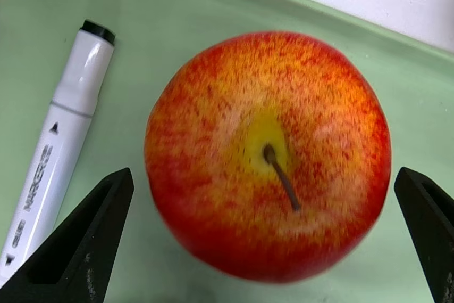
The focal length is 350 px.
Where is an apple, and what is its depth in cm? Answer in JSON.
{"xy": [269, 141], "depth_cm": 10.2}
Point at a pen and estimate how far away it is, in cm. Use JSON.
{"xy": [75, 96], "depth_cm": 15.2}
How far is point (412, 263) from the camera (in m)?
0.178
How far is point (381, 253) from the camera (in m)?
0.178
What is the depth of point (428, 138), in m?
0.173
